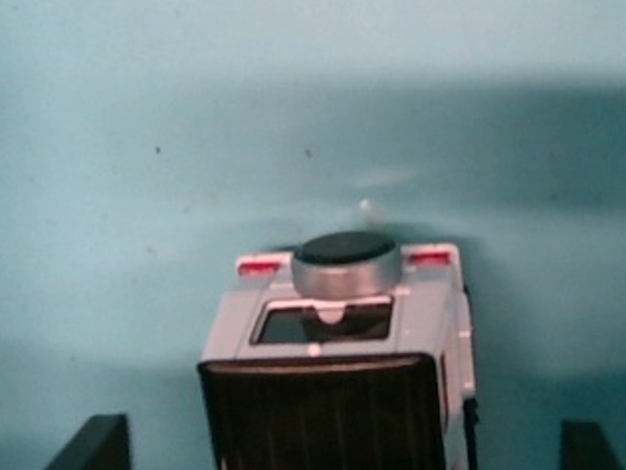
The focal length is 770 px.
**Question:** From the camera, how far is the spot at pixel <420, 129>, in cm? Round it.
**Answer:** Around 17 cm.

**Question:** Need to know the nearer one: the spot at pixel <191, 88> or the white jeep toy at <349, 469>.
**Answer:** The white jeep toy at <349, 469>.

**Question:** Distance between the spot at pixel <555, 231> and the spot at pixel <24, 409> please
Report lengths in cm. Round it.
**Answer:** Around 15 cm.

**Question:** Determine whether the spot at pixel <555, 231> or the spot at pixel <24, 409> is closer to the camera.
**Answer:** The spot at pixel <555, 231>.

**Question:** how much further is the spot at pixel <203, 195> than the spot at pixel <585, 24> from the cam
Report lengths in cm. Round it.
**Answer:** Around 3 cm.

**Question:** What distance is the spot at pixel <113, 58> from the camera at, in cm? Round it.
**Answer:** Around 18 cm.

